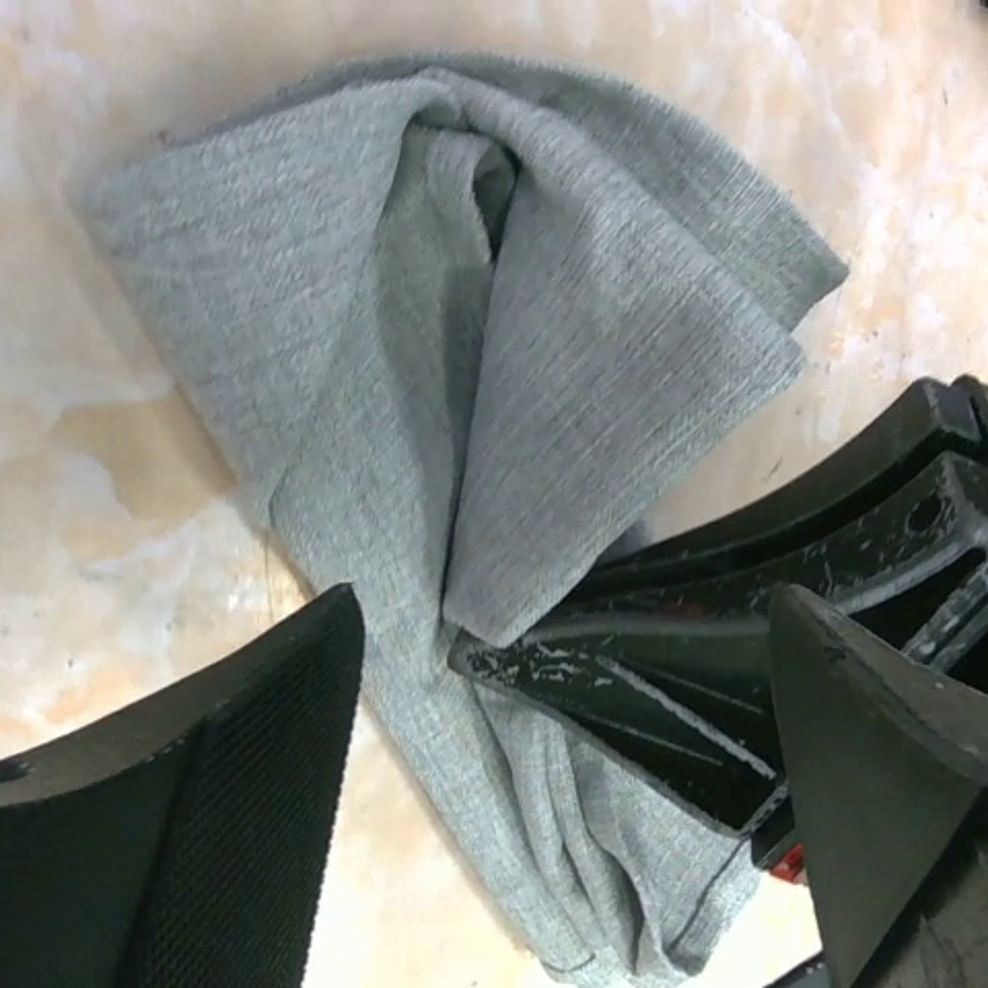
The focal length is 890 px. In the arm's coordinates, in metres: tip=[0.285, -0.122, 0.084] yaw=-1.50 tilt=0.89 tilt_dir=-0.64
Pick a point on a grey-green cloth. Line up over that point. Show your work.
Grey-green cloth: pixel (476, 278)
Spot straight below the gripper: (407, 537)
Gap right in the image ≈ 0.014 m
Gap up in the image ≈ 0.053 m
Image right, in the arm's axes = (cos(yaw), sin(yaw)) = (cos(-1.50), sin(-1.50)) = (0.071, -0.997)
Image up, in the arm's axes = (-sin(yaw), cos(yaw)) = (0.997, 0.071)
Move = gap right × image right + gap up × image up = 0.014 × (0.071, -0.997) + 0.053 × (0.997, 0.071) = (0.054, -0.010) m
New position = tip + move = (0.285, -0.122) + (0.054, -0.010) = (0.339, -0.132) m
Distance to move = √(0.054² + (-0.010)²) = 0.055 m
Lined up before the move (within 0.02 m)? 0.055 ≥ 0.02, so no
